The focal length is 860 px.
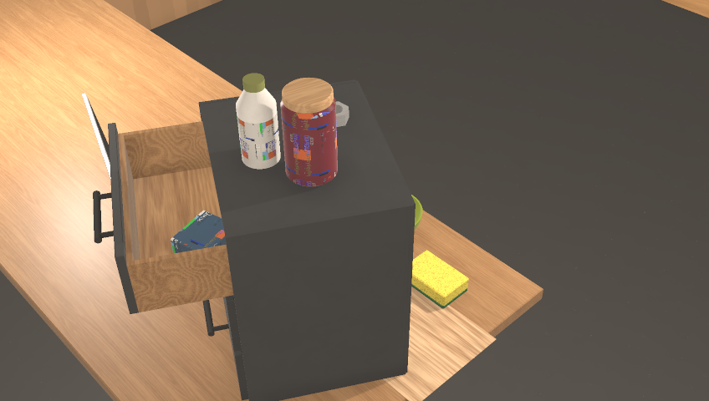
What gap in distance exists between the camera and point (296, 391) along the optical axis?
1.372 meters

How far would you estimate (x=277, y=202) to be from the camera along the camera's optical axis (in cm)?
118.4

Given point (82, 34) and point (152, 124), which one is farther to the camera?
point (82, 34)

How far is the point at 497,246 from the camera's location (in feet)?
9.414

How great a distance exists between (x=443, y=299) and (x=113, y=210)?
60.8 cm

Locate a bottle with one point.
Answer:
(257,124)

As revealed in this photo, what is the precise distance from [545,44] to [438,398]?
2037 mm

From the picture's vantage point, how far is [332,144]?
3.852ft

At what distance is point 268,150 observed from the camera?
1.225 m

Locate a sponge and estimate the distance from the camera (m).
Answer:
(437, 279), 1.535 m

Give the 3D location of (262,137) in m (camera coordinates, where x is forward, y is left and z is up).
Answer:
(1.205, 0.130, 0.089)

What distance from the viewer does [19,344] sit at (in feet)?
8.423

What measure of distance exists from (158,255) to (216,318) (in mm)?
274

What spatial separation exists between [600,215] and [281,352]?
1950 millimetres

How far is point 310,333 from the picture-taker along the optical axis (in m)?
1.292

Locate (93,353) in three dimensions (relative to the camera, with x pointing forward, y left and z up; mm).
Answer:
(1455, 444, -261)

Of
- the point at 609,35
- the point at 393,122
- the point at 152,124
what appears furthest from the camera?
the point at 609,35

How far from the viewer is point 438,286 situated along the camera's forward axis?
4.990ft

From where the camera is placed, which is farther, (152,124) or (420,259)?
(152,124)
